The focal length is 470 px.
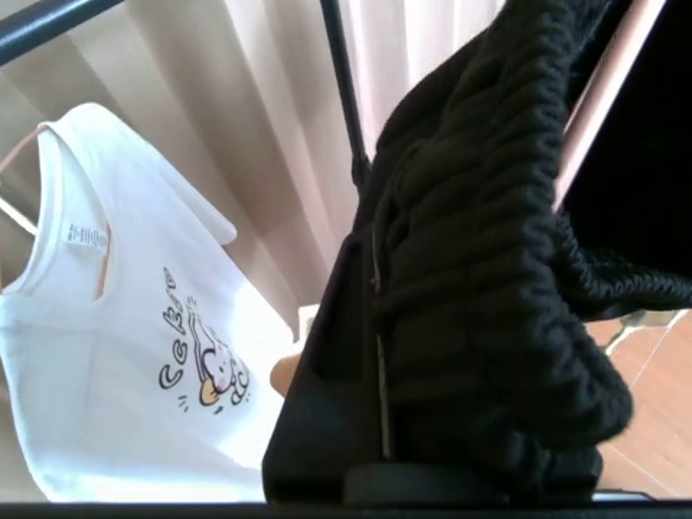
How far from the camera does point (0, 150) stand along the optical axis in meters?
0.570

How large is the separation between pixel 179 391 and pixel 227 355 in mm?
127

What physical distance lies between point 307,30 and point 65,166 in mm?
489

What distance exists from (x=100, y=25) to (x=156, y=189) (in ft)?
0.682

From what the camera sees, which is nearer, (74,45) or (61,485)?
(61,485)

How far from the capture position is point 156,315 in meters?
0.570

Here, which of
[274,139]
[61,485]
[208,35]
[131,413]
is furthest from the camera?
[274,139]

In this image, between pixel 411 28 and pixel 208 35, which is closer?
pixel 208 35

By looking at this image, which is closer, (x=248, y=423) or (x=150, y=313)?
(x=150, y=313)

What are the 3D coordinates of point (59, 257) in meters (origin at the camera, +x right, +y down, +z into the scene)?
(-0.265, -0.002, 0.442)

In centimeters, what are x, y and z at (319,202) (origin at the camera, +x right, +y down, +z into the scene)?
(-6.4, -13.6, 111.6)

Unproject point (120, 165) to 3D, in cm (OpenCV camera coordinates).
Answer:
(-28.0, -11.8, 59.2)

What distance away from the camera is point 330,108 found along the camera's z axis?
953mm

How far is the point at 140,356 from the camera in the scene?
52.8 centimetres

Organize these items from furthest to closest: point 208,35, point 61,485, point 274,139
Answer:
point 274,139 > point 208,35 > point 61,485

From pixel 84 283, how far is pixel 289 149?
21.70 inches

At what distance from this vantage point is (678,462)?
1.110 metres

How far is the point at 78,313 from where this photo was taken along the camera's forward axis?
1.450 ft

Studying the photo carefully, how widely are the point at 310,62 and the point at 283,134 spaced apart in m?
0.141

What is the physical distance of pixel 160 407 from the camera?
562mm

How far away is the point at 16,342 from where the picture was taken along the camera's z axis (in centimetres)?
36.9

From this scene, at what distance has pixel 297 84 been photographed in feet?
2.816

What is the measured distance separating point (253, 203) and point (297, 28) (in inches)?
13.65
